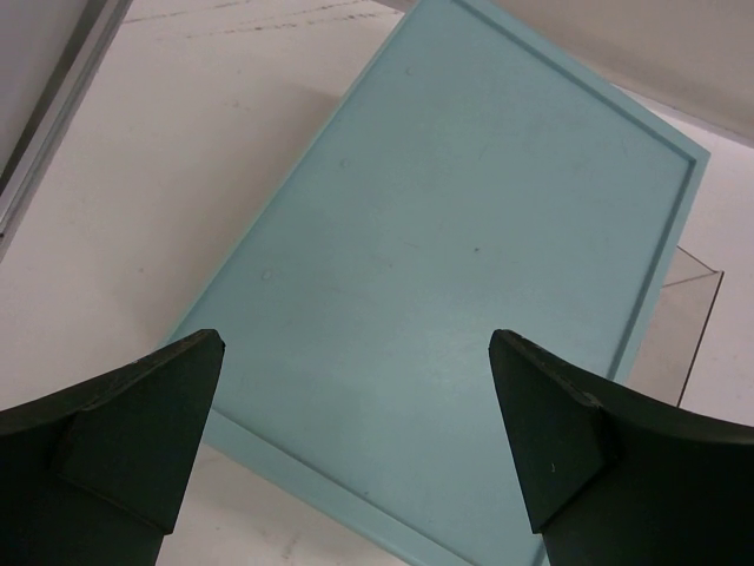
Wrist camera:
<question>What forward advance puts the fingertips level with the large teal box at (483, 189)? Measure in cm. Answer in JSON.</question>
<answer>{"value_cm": 14.3}</answer>
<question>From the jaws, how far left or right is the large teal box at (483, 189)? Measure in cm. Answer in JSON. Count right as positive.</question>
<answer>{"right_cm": 7.0}</answer>
